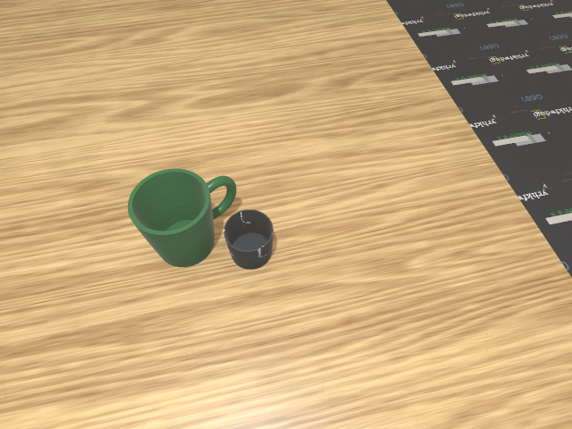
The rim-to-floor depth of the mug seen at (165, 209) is 7.2 centimetres.
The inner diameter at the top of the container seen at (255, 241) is 4.4 centimetres.
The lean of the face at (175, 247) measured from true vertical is 5 deg.
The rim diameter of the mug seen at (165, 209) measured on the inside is 6.4 centimetres.
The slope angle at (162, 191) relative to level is 85 deg.
